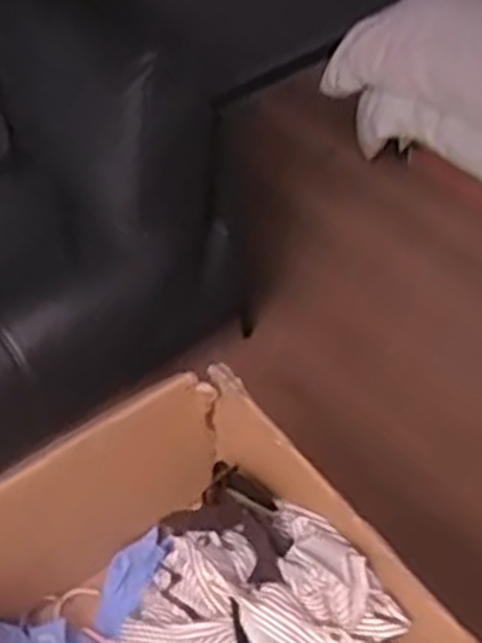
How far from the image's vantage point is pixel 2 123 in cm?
184.5

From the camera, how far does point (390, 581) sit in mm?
804

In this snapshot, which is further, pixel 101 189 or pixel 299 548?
pixel 101 189

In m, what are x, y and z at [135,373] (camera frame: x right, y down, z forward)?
(-0.232, 0.116, 1.914)

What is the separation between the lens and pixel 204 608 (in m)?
0.898

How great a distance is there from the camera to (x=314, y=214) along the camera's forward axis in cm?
223.1

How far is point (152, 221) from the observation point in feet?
5.308

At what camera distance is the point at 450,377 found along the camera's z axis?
1965 millimetres

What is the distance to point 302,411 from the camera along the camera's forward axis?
1881 mm

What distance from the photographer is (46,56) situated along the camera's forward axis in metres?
1.752

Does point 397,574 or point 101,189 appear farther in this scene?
point 101,189

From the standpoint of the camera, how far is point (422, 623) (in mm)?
778

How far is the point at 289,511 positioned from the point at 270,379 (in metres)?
1.028

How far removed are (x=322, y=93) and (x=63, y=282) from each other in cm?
95.7

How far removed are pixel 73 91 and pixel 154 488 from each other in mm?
968

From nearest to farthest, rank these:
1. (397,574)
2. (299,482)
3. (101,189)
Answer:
1. (397,574)
2. (299,482)
3. (101,189)

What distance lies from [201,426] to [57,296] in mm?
803

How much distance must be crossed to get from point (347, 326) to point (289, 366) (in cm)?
18.7

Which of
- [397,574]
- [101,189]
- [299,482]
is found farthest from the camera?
[101,189]

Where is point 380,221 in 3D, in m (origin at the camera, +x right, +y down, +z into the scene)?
(0.361, -0.257, 2.234)

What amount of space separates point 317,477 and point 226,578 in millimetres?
136

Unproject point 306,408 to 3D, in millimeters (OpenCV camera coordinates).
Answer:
(144, 193, 1881)
